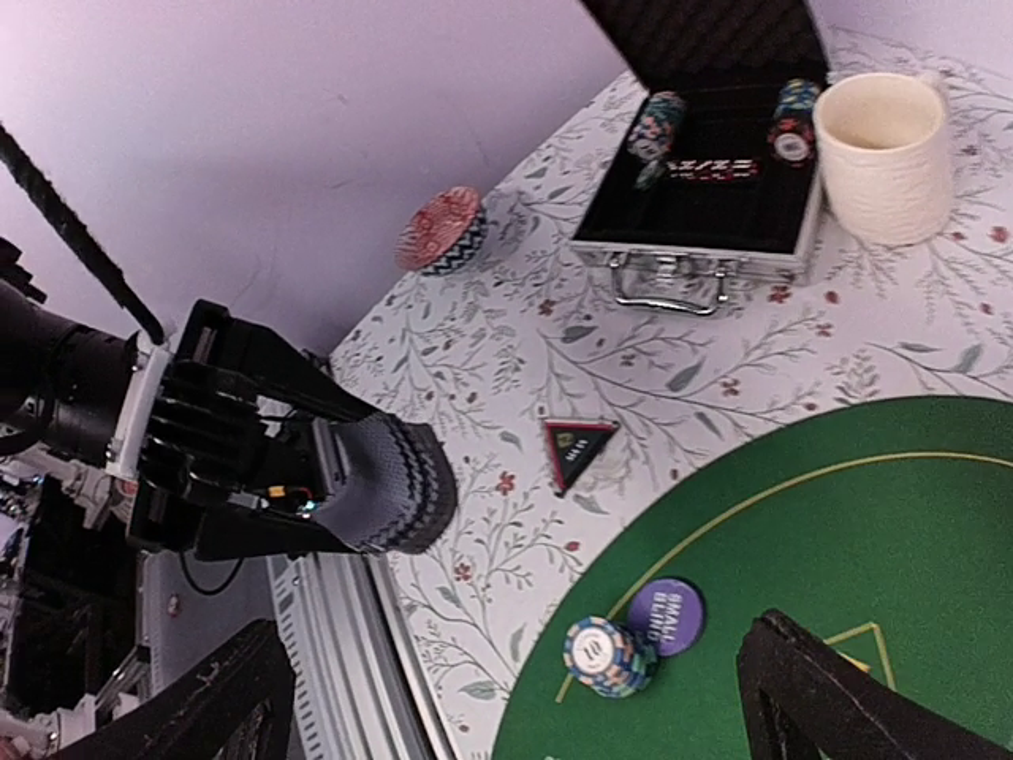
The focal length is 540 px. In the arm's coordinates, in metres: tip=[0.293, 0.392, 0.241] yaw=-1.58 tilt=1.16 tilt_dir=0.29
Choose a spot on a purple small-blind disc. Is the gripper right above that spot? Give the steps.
Purple small-blind disc: pixel (667, 610)
Spot straight below the gripper: (753, 671)
Offset right in the image: about -0.044 m
Offset up in the image: about 0.046 m
Image right, in the arm's axes = (cos(yaw), sin(yaw)) = (cos(-1.58), sin(-1.58)) = (-0.009, -1.000)
Image up, in the arm's axes = (-sin(yaw), cos(yaw)) = (1.000, -0.009)
Move = offset right * image right + offset up * image up = -0.044 * (-0.009, -1.000) + 0.046 * (1.000, -0.009) = (0.046, 0.044) m
Goal = tip + move = (0.293, 0.392) + (0.046, 0.044) = (0.339, 0.436) m
Length of the move = sqrt(0.046^2 + 0.044^2) = 0.064 m
Lined up (within 0.02 m)? 0.064 >= 0.02, so no
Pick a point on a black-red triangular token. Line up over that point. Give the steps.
Black-red triangular token: pixel (575, 442)
Spot straight below the gripper: (753, 671)
Offset right in the image: about -0.097 m
Offset up in the image: about 0.179 m
Image right, in the arm's axes = (cos(yaw), sin(yaw)) = (cos(-1.58), sin(-1.58)) = (-0.009, -1.000)
Image up, in the arm's axes = (-sin(yaw), cos(yaw)) = (1.000, -0.009)
Move = offset right * image right + offset up * image up = -0.097 * (-0.009, -1.000) + 0.179 * (1.000, -0.009) = (0.180, 0.095) m
Goal = tip + move = (0.293, 0.392) + (0.180, 0.095) = (0.473, 0.487) m
Length of the move = sqrt(0.180^2 + 0.095^2) = 0.204 m
Lined up to begin with (within 0.02 m)? 0.204 >= 0.02, so no
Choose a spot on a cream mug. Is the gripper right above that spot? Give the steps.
Cream mug: pixel (880, 122)
Spot straight below the gripper: (753, 671)
Offset right in the image: about 0.207 m
Offset up in the image: about 0.304 m
Image right, in the arm's axes = (cos(yaw), sin(yaw)) = (cos(-1.58), sin(-1.58)) = (-0.009, -1.000)
Image up, in the arm's axes = (-sin(yaw), cos(yaw)) = (1.000, -0.009)
Move = offset right * image right + offset up * image up = 0.207 * (-0.009, -1.000) + 0.304 * (1.000, -0.009) = (0.302, -0.210) m
Goal = tip + move = (0.293, 0.392) + (0.302, -0.210) = (0.595, 0.182) m
Length of the move = sqrt(0.302^2 + (-0.210)^2) = 0.368 m
Lined up (within 0.02 m)? 0.368 >= 0.02, so no
